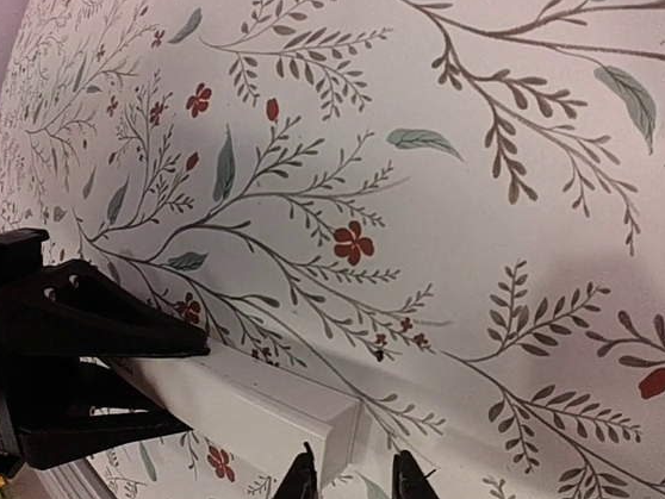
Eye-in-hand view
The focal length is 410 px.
Operator: The spot at (x=342, y=461) — depth (millimeters)? Roughly is fine.
Robot: 122 millimetres
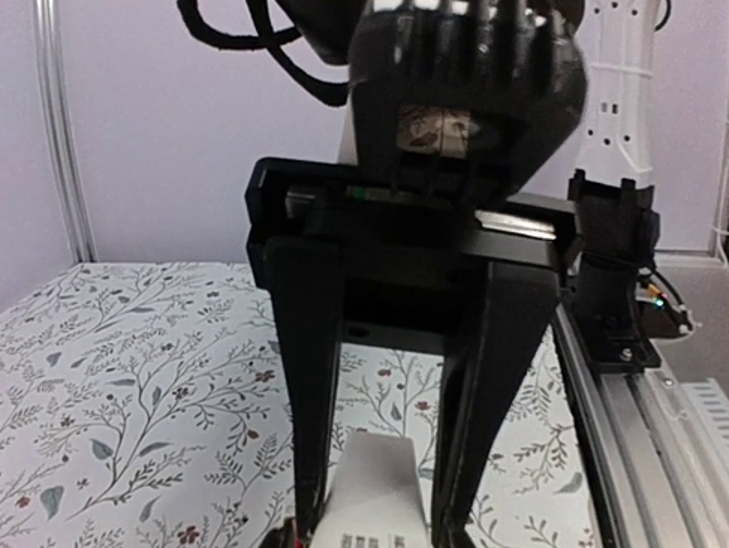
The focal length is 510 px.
Operator: The spot at (x=325, y=189) — depth (millimeters)? Roughly is fine.
Robot: 144 millimetres
